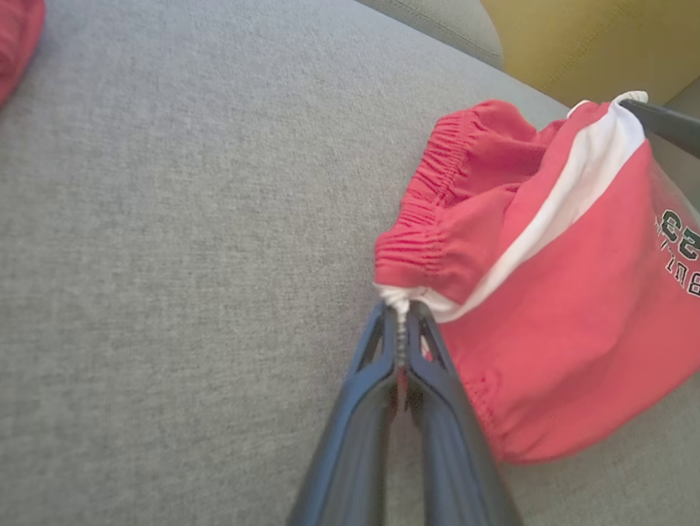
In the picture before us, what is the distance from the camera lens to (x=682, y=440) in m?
0.193

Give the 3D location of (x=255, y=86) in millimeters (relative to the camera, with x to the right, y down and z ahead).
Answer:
(-41, -77, 175)

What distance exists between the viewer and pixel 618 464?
15.9cm

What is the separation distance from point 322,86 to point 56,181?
0.126 metres

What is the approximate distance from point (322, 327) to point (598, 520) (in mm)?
144

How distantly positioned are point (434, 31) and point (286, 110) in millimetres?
458

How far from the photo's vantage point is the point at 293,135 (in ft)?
0.552

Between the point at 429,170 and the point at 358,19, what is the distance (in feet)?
0.558

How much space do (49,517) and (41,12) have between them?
0.493 ft

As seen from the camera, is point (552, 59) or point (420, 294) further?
point (552, 59)

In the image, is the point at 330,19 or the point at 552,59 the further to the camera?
the point at 552,59

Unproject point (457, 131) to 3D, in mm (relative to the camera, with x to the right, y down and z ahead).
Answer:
(53, -64, 183)

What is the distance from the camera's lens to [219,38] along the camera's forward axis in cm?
18.4

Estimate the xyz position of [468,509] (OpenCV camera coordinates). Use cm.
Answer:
(1.7, 3.6, 5.1)

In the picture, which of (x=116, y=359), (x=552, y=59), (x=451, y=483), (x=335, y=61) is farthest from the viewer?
(x=552, y=59)

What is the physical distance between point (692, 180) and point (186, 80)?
0.872 metres

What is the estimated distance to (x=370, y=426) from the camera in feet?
0.219

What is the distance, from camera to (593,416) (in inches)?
4.92

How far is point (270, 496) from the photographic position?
0.098 metres

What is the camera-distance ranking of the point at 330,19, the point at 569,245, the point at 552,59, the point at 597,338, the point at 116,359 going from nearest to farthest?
the point at 116,359
the point at 597,338
the point at 569,245
the point at 330,19
the point at 552,59

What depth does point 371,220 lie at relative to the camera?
0.529ft

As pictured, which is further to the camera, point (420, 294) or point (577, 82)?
point (577, 82)

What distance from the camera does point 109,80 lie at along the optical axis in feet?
0.469
